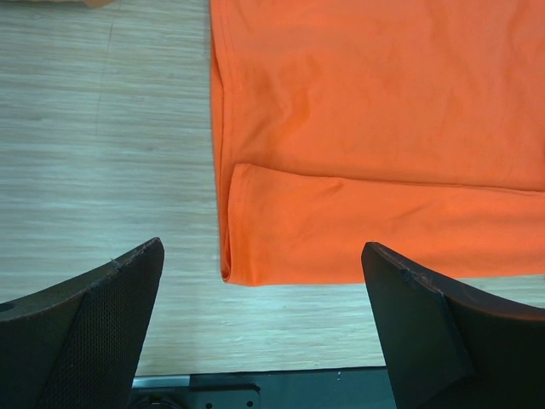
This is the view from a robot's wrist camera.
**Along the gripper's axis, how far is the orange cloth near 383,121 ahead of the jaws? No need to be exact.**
About 0.20 metres.

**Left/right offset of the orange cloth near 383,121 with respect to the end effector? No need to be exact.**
Right by 0.12 metres.

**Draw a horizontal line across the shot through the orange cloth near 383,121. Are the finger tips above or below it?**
Below.

